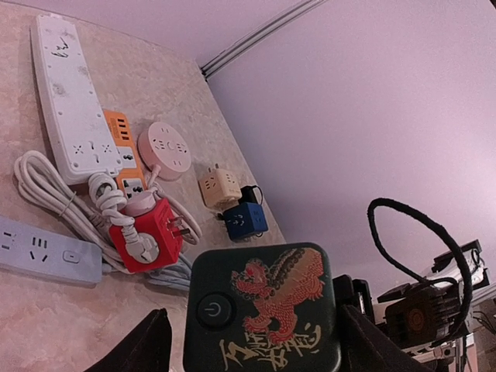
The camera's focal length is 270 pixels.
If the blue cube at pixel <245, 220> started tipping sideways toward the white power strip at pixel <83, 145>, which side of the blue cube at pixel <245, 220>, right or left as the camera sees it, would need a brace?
left
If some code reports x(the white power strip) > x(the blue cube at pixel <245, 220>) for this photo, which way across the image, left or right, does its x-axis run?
left
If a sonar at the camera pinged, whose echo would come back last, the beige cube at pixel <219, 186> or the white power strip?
the beige cube
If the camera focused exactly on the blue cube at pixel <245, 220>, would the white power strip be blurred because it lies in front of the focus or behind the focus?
in front of the focus
